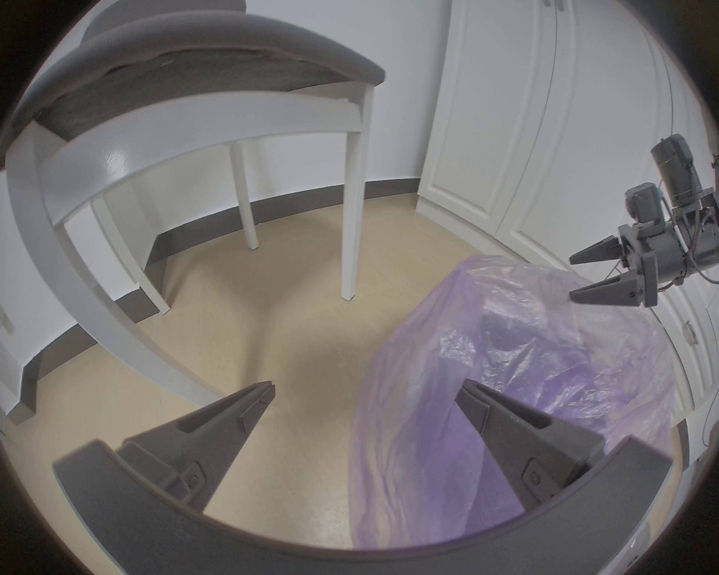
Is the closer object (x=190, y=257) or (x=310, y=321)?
(x=310, y=321)

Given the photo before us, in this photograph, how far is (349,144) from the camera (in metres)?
0.243

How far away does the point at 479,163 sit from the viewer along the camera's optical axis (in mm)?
545

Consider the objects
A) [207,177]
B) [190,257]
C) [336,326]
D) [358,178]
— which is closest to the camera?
[358,178]

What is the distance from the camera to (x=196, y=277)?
472 mm

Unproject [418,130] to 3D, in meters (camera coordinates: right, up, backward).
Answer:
(0.317, 0.833, -0.819)

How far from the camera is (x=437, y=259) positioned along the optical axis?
2.072 feet

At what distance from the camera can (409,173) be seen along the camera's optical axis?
0.996 m

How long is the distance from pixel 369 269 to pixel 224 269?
43.3 centimetres

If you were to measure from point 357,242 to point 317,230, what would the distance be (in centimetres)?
37.2

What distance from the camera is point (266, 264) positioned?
539 mm

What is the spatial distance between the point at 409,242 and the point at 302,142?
1.794ft

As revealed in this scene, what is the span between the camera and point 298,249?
60.1cm

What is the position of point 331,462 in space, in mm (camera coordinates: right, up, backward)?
(-42, -269, -236)

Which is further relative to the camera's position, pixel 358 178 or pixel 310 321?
pixel 310 321

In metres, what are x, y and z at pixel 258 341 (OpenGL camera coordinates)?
(-0.209, -0.112, -0.371)

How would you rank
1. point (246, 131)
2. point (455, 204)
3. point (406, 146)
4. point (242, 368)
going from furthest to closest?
1. point (406, 146)
2. point (455, 204)
3. point (242, 368)
4. point (246, 131)

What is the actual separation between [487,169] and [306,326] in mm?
762

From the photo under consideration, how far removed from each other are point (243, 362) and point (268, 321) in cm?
10.5

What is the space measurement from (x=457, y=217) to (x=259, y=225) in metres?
0.800

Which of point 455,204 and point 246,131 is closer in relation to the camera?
point 246,131

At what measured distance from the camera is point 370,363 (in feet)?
1.186

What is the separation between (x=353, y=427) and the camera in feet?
0.915
